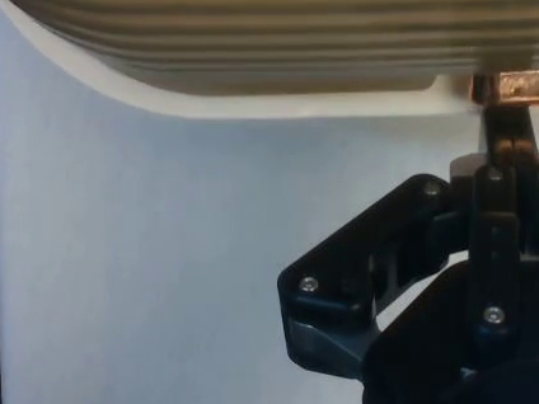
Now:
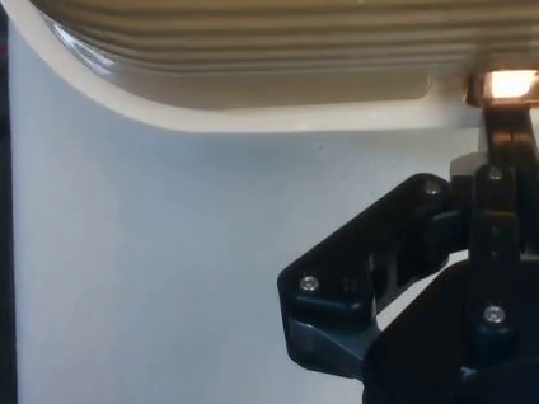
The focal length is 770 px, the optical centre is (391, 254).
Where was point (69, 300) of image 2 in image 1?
[58, 295]
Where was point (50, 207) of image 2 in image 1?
[36, 197]
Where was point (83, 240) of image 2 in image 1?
[71, 232]
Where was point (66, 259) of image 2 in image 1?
[54, 252]
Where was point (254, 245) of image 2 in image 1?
[254, 237]
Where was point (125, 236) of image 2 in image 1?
[116, 228]
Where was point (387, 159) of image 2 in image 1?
[394, 145]
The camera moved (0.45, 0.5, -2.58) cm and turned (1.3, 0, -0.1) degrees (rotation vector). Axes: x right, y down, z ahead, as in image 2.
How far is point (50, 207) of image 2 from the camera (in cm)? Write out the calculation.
Match in image 1: (36, 197)
Lens distortion: small
Without the rotation = (36, 197) rotated by (-1.3, 0, 0.1) degrees = (37, 214)
Disparity in x = 37 - 50 = -13 px
Pixels from centre = 37 - 391 = -354 px
Depth = (focal length * move right - pixels from centre * move ahead) / disparity = (770 * 0.45 - (-354) * (-2.58)) / (-13) = (346.5 - 913.32) / (-13) = -566.82 / (-13) = 43.6 cm
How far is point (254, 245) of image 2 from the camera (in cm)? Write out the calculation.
Match in image 1: (254, 237)
Lens distortion: small
Without the rotation = (254, 237) rotated by (-1.3, 0, 0.1) degrees = (254, 254)
Disparity in y = 254 - 245 = 9 px, too small to triangulate
Depth by eye ≈ 44.6 cm
